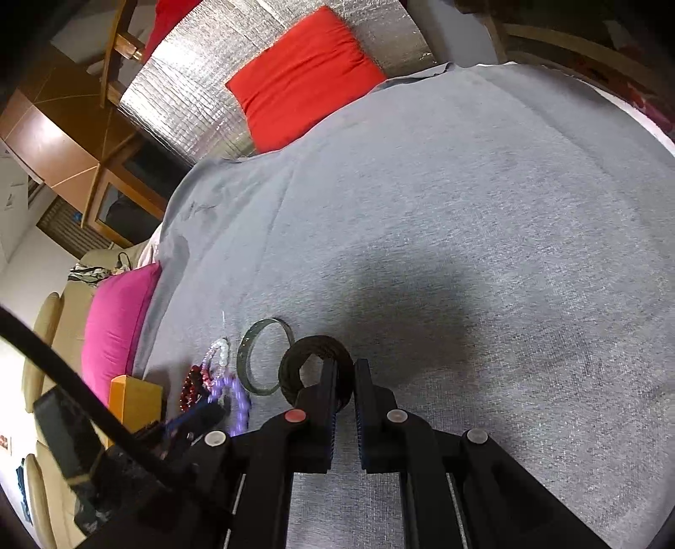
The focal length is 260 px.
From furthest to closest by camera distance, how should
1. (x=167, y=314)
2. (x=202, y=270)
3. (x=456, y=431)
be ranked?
1. (x=167, y=314)
2. (x=202, y=270)
3. (x=456, y=431)

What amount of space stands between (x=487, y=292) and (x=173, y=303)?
49.8 centimetres

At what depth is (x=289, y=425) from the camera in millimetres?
74

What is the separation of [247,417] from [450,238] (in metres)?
0.198

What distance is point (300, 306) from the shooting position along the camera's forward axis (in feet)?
0.661

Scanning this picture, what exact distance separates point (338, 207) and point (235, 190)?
33.8cm

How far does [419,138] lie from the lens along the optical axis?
8.83 inches

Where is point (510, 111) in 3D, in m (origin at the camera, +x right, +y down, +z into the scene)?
(0.167, -0.184, 0.166)

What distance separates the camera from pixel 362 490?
0.364ft

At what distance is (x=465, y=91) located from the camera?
0.222 metres

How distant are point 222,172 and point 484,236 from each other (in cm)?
60.4

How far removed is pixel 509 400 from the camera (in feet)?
0.316

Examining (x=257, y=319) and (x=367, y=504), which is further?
(x=257, y=319)

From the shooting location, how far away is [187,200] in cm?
53.0

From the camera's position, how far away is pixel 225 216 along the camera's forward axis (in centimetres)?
44.4

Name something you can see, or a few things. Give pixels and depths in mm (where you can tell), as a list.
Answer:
- orange box [135,399]: 245 mm
- bangle [264,357]
- black ring-shaped band [317,362]
- pink cushion [113,325]

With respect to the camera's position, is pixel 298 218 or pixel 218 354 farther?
pixel 298 218

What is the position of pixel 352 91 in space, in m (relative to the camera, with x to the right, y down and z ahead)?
(0.023, -0.478, 0.463)
